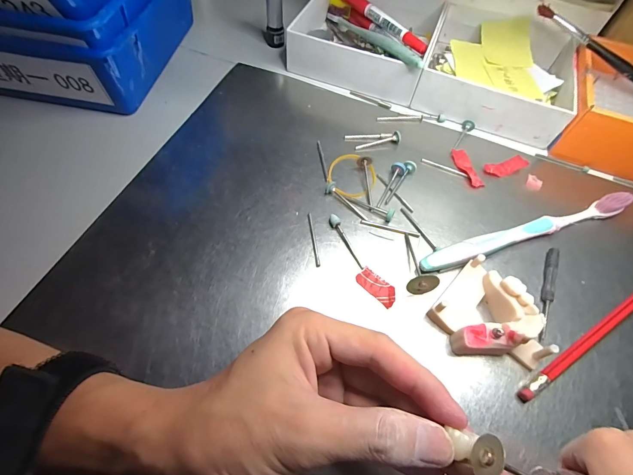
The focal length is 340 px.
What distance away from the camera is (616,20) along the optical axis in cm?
31.8

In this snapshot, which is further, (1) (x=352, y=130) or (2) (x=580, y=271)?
(1) (x=352, y=130)

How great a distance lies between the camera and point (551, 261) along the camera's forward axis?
23.9 centimetres

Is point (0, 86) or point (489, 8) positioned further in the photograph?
point (489, 8)

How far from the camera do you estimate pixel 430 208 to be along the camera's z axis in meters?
0.262

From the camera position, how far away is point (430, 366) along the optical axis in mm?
208

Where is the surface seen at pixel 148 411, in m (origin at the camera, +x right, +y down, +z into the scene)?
(-0.068, 0.071, 0.137)

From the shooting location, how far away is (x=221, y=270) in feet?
0.746

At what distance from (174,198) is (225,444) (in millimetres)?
187

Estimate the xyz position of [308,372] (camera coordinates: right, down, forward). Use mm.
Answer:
(-3, 58, 144)

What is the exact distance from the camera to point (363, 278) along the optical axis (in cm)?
22.8

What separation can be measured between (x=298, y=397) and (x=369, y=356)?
0.113 feet

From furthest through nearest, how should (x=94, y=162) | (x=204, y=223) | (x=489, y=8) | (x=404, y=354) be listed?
(x=94, y=162)
(x=489, y=8)
(x=204, y=223)
(x=404, y=354)

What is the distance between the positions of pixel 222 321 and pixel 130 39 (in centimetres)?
23.3

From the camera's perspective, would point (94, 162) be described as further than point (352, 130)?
Yes

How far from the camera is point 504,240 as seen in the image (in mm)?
236

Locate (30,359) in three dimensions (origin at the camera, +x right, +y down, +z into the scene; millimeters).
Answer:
(-123, 52, 145)

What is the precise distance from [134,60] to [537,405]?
14.90 inches

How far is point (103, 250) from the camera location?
235 mm

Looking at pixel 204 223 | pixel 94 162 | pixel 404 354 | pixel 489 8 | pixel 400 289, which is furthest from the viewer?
pixel 94 162

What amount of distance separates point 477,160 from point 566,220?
0.267 ft

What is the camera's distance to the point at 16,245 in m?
0.472

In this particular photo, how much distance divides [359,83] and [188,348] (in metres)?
0.278
